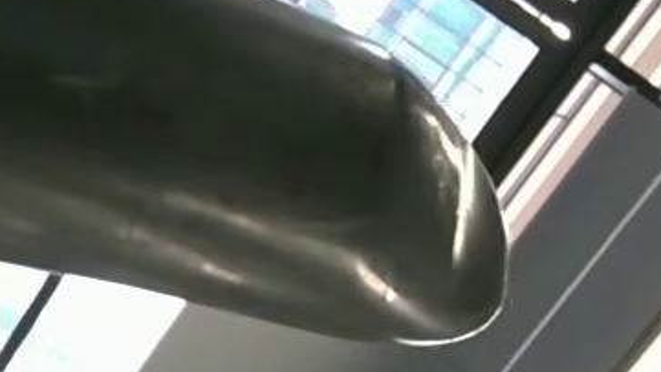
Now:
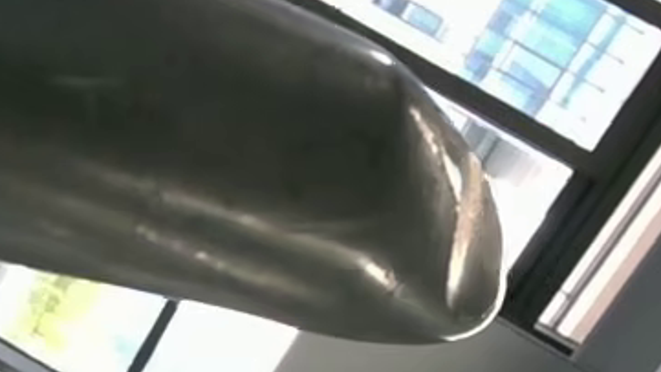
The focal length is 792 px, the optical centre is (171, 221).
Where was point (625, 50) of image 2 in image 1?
[502, 54]
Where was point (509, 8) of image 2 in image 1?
[400, 4]
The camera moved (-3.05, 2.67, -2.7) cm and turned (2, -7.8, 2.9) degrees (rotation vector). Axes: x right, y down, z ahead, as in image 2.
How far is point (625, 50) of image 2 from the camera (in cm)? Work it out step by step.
In image 1: (502, 54)
Lens distortion: small
Corrected for the turn = (502, 54) rotated by (-2, 7.8, -2.9) degrees = (625, 52)
Shift in y = 52 - 50 = 2 px, too small to triangulate
Depth by eye ≈ 304.8 cm
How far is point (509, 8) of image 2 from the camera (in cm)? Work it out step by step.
In image 1: (400, 4)
Lens distortion: small
Corrected for the turn = (400, 4) rotated by (-2, 7.8, -2.9) degrees = (508, 9)
Shift in x = 508 - 509 = -1 px, too small to triangulate
Depth by eye ≈ 313.4 cm
